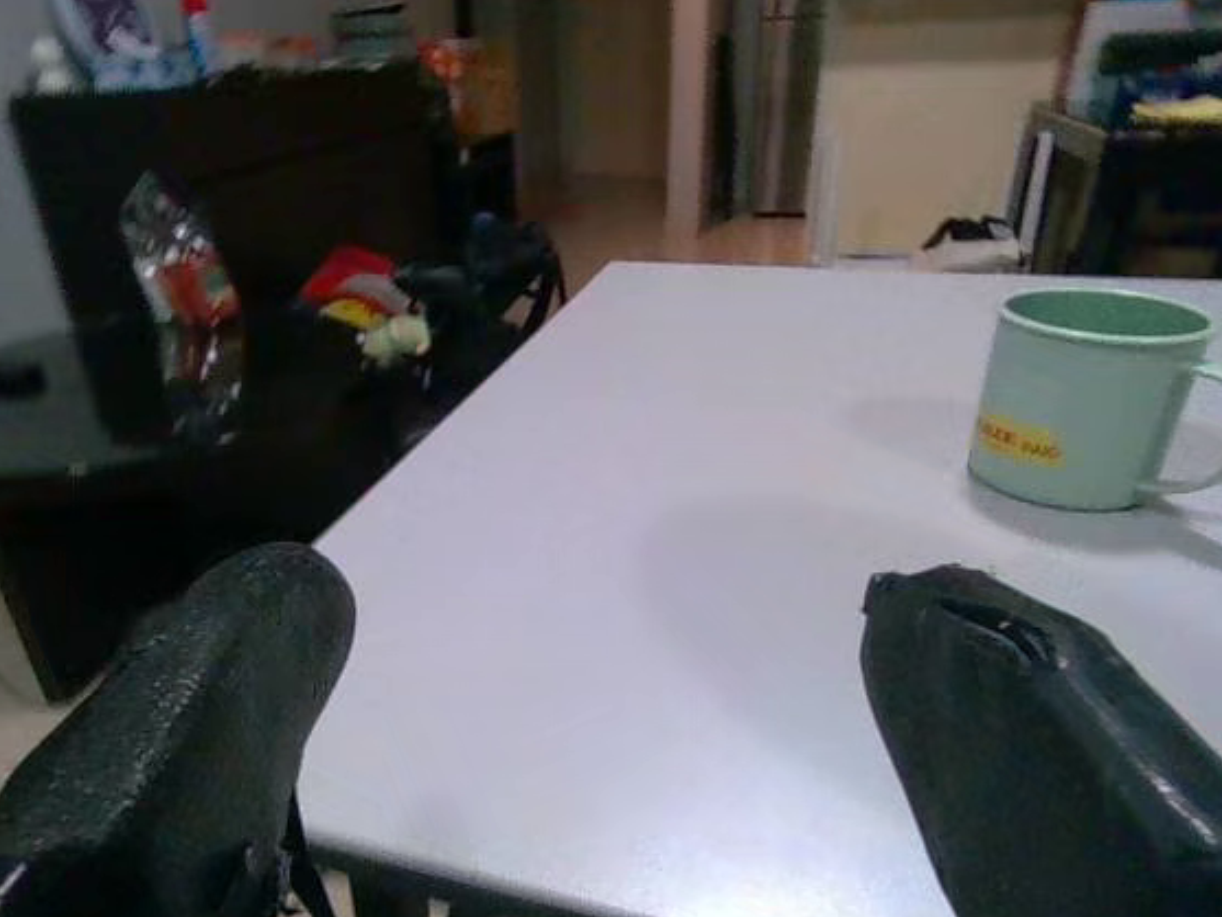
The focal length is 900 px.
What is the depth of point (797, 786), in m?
0.27
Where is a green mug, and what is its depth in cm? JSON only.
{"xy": [1082, 400], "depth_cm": 37.0}
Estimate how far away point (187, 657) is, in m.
0.07
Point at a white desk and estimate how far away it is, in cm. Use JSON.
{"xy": [742, 630], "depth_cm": 33.3}
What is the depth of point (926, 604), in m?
0.09
